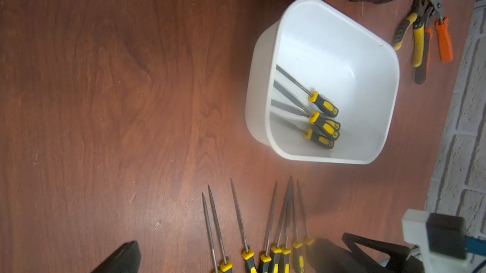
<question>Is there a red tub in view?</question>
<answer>No.</answer>
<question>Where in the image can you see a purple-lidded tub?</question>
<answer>Purple-lidded tub not visible.</answer>
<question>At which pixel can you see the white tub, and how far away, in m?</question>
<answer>column 326, row 48, 0.290 metres</answer>
